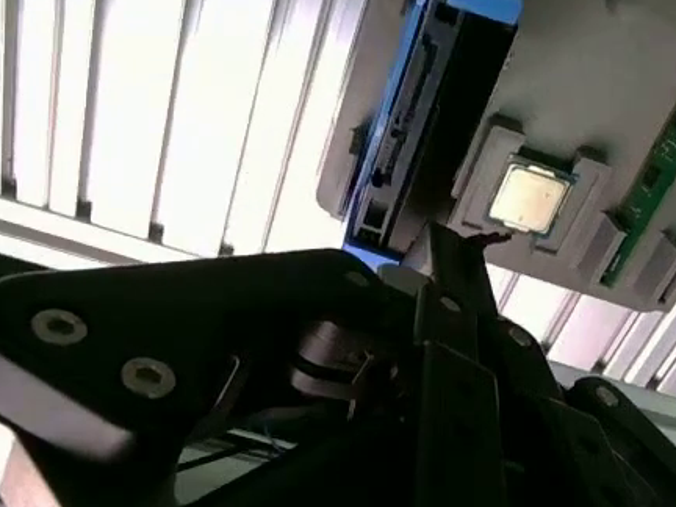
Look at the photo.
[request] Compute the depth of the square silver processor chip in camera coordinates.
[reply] 31 cm
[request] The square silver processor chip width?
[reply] 3 cm
